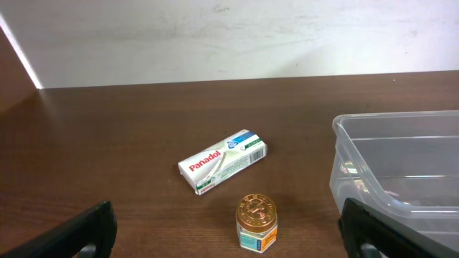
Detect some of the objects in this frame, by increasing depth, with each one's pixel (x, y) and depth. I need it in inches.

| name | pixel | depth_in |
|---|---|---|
| small jar with gold lid | [256, 214] | 8.7 |
| clear plastic container | [404, 166] | 11.9 |
| white Panadol box | [204, 170] | 12.2 |

